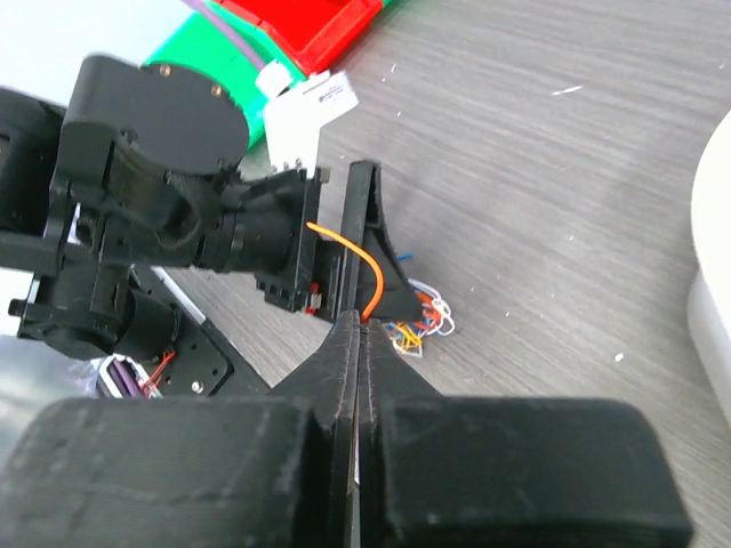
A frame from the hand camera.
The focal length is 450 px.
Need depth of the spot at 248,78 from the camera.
Around 57.5 cm.

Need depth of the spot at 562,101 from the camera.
Around 39.5 cm.

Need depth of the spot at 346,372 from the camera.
Around 9.6 cm.

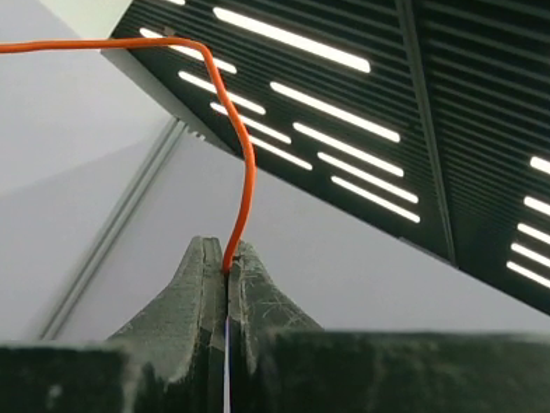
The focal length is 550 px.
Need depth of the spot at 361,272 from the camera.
Around 88.3 cm.

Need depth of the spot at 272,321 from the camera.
Around 9.0 cm.

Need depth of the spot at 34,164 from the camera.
Around 85.3 cm.

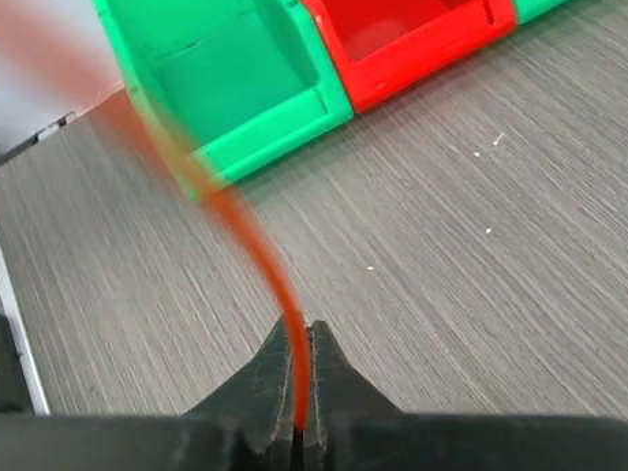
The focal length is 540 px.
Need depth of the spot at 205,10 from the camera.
Around 43.5 cm.

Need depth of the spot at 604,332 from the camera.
Around 27.4 cm.

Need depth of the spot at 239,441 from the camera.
Around 4.0 cm.

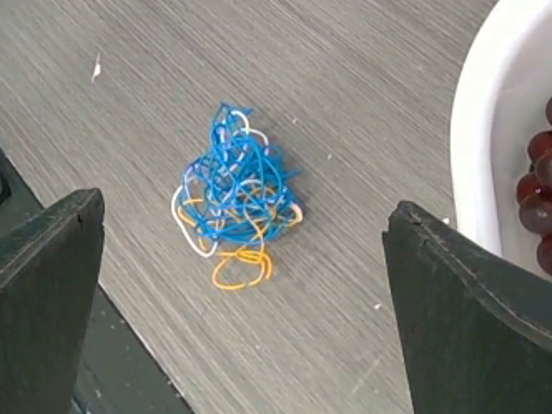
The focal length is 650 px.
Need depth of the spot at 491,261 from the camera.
Around 10.6 cm.

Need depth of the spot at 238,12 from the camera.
Around 44.9 cm.

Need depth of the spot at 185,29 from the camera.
Around 46.2 cm.

